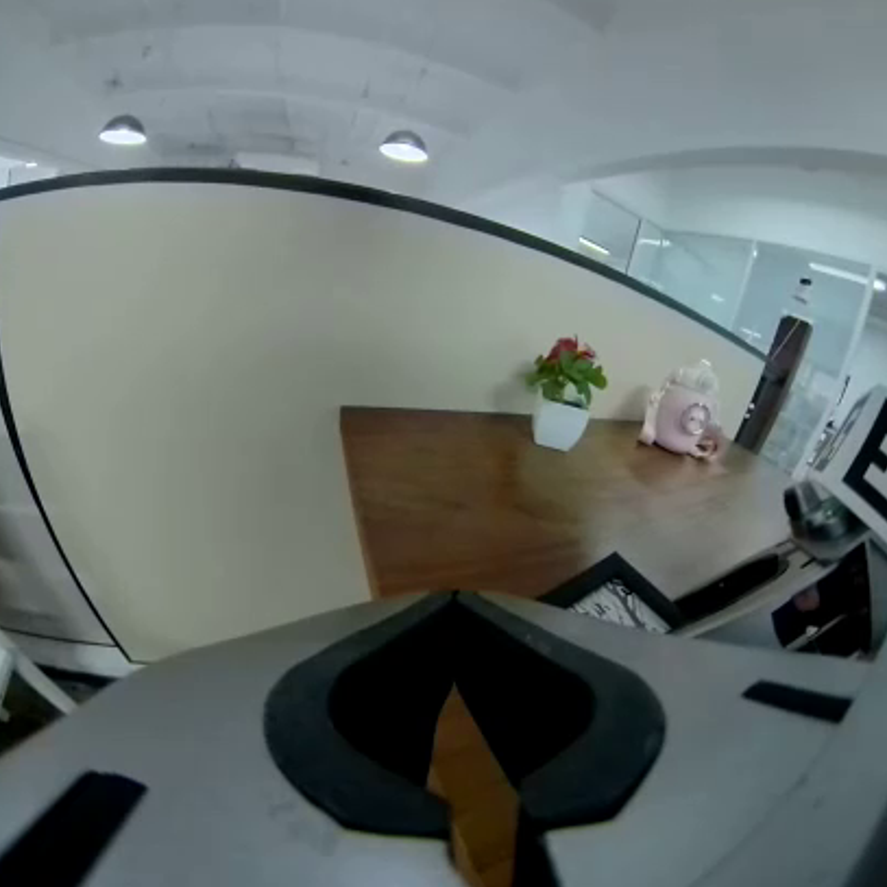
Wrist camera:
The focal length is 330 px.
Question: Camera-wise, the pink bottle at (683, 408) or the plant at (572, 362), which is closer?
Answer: The plant.

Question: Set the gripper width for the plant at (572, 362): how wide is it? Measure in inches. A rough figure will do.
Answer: 3 inches.

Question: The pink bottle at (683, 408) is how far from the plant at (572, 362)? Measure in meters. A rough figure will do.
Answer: 0.27 meters.

